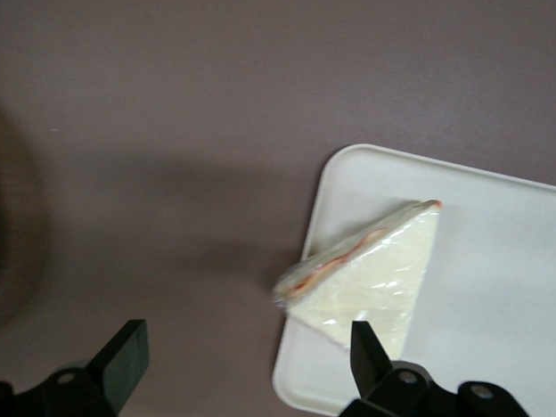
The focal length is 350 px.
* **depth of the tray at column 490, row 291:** 31.8 centimetres
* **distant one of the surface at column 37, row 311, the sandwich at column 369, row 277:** the surface at column 37, row 311
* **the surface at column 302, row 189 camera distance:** 31.3 centimetres
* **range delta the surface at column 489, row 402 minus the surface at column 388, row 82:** -20.2 centimetres
